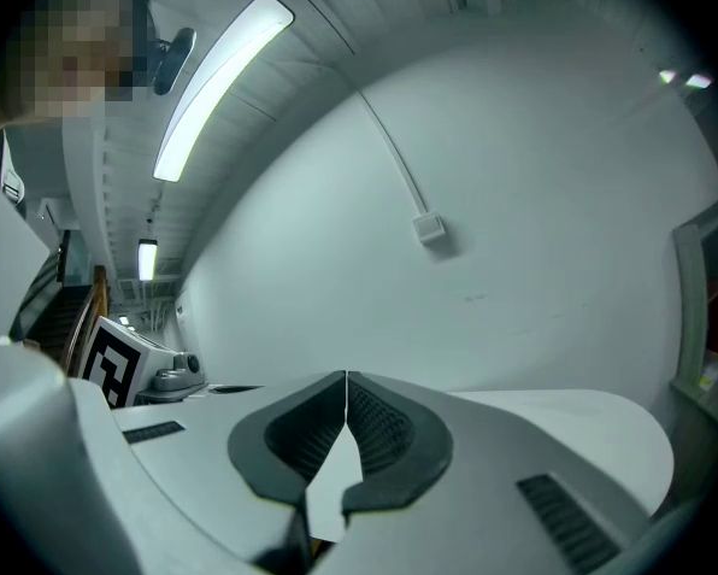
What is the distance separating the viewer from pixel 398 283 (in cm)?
65.7

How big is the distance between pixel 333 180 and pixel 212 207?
1.55 m

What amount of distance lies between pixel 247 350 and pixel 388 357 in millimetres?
1120

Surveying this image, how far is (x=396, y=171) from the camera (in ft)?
2.04

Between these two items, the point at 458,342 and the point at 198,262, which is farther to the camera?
the point at 198,262

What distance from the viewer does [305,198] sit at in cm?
84.3

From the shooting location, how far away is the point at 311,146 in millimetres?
810

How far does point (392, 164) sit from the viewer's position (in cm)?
62.7

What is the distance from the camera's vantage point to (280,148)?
3.045 feet

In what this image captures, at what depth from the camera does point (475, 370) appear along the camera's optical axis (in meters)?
0.54

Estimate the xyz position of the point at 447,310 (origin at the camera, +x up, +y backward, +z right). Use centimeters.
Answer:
(-7.7, -58.1, 29.8)

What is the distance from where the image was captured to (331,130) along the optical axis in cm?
74.2

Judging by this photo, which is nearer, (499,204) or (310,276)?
(499,204)

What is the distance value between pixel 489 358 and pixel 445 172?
648 millimetres

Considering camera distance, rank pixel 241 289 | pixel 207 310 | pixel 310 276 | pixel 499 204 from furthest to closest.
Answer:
pixel 207 310, pixel 241 289, pixel 310 276, pixel 499 204

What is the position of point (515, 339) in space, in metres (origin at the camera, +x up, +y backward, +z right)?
(-0.167, -0.478, 0.502)

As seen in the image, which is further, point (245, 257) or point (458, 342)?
point (245, 257)

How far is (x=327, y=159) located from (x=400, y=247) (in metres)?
0.58

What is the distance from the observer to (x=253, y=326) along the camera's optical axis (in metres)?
1.14

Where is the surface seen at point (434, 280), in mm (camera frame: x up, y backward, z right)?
(24, -596, 255)

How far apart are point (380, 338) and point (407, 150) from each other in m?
0.74

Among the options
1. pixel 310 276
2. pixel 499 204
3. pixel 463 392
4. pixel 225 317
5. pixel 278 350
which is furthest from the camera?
pixel 225 317

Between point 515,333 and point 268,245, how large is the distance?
1.24 meters
